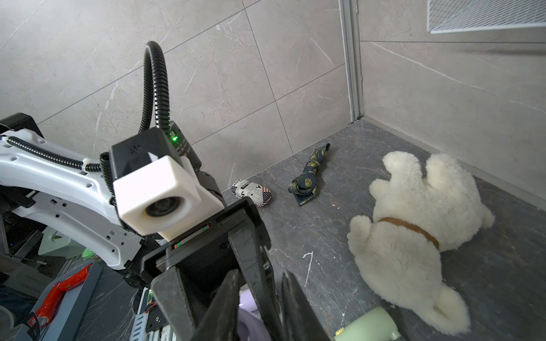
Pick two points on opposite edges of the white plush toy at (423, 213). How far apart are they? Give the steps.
True span ≈ 23.1 cm
Edges: (402, 306), (437, 154)
Span in pixels = √((437 − 402)² + (306 − 154)²) = 156 px
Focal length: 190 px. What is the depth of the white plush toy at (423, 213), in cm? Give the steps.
Depth = focal length × true span / span in pixels = 190 × 23.1 / 156 = 28.1 cm
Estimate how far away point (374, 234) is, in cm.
29.7
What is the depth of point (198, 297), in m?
0.150
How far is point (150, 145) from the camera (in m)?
0.103
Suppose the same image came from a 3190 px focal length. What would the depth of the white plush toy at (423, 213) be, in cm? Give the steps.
Depth = focal length × true span / span in pixels = 3190 × 23.1 / 156 = 472.4 cm
